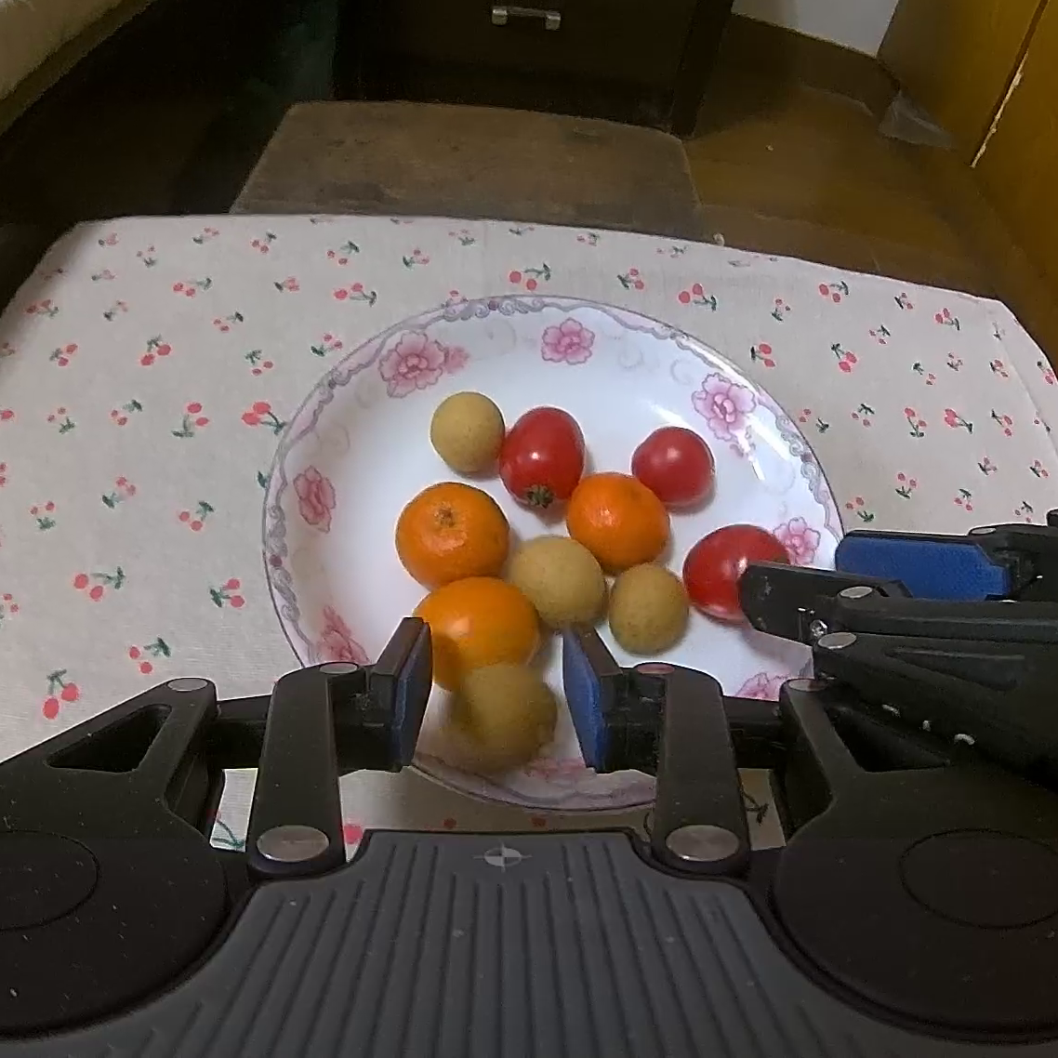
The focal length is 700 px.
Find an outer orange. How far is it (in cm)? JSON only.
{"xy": [614, 514], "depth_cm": 21.5}
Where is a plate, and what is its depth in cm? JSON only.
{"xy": [356, 456], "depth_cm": 23.2}
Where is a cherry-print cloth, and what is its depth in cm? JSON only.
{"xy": [67, 548], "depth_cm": 21.5}
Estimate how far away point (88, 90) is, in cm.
33.4
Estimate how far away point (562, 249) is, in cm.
32.5
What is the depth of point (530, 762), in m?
0.176
